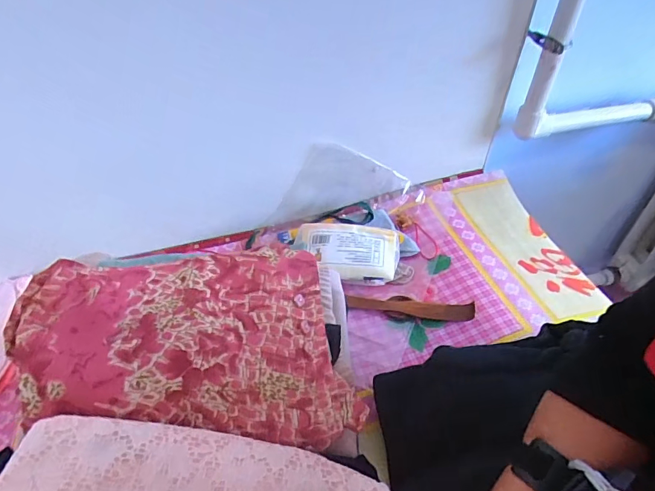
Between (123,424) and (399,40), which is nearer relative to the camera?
(123,424)

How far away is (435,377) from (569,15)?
20.54 inches

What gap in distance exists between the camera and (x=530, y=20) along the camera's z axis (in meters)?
0.624

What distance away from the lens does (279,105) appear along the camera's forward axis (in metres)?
0.577

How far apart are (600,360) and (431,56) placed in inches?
16.24

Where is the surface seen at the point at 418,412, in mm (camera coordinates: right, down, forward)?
(96, 176, 469)

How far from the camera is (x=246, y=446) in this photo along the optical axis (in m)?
0.341

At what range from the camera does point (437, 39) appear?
0.557 metres

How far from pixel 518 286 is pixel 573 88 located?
0.367m

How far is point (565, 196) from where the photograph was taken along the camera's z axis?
3.284ft

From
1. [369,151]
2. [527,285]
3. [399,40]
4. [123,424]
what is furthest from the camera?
[369,151]

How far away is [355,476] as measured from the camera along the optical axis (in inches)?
13.76

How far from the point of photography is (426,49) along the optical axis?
0.564 meters

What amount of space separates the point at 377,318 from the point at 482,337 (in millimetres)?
141

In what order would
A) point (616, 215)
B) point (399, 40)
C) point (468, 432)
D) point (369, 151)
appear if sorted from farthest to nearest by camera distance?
point (616, 215) > point (369, 151) > point (399, 40) > point (468, 432)

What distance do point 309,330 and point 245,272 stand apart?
0.284 ft

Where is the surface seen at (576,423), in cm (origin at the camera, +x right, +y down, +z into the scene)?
(20.5, 14.7, 36.6)

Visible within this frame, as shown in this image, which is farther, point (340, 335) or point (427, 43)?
point (427, 43)

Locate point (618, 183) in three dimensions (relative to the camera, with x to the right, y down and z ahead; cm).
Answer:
(66.1, -14.0, 101.1)

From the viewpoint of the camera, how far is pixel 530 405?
1.459 feet

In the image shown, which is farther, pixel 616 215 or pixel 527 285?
pixel 616 215

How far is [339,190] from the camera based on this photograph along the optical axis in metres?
0.741

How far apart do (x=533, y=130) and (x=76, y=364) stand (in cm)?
71.9
